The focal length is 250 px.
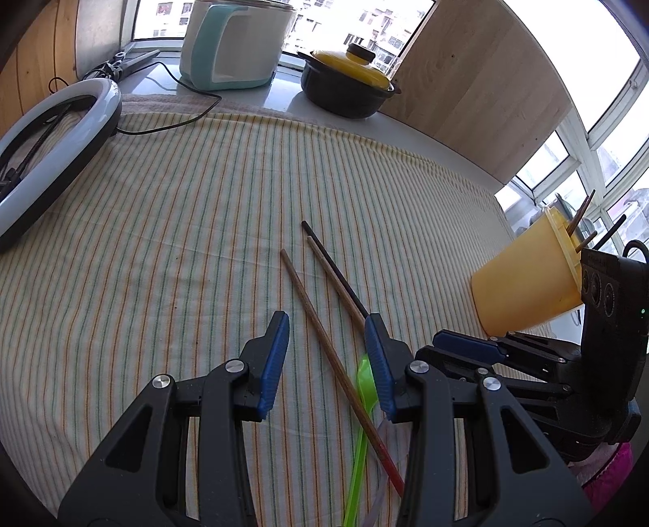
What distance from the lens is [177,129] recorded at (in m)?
0.209

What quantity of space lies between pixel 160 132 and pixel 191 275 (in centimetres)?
17.3

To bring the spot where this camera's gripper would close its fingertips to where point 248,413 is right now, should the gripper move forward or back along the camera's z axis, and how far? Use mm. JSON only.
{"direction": "back", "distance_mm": 66}

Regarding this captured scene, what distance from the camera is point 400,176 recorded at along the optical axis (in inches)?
12.82

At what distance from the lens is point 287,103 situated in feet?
1.071

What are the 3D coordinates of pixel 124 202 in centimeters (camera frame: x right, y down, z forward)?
(-16.3, -4.4, 15.1)

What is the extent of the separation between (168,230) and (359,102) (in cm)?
34.0

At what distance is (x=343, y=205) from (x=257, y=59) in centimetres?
26.2

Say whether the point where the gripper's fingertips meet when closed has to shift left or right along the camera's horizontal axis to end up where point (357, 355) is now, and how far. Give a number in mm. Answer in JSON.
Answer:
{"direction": "right", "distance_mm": 24}

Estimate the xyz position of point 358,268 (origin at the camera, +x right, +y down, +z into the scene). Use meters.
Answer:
(0.029, 0.010, 0.214)

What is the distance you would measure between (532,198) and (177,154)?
1294 mm

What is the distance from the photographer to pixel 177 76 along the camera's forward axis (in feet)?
0.886

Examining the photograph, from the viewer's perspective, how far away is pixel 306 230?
0.210 metres

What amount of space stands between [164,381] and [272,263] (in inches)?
4.94

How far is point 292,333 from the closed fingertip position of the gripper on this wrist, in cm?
4.2

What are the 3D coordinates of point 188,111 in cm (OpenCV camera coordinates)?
(-16.5, -17.6, 23.3)

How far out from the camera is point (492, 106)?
1.403ft

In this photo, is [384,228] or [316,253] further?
[384,228]

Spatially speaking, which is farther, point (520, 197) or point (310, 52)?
point (520, 197)

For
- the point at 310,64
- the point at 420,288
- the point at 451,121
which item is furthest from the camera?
the point at 451,121

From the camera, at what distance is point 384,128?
1.362ft

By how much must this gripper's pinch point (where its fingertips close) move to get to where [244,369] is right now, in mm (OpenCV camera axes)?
(-27, 3, -55)

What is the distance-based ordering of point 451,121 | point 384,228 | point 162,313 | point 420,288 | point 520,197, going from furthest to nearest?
point 520,197, point 451,121, point 384,228, point 420,288, point 162,313

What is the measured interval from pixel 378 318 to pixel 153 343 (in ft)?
0.433

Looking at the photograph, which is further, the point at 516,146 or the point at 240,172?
the point at 516,146

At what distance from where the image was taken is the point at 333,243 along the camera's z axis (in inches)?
8.53

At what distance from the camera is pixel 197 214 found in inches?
6.93
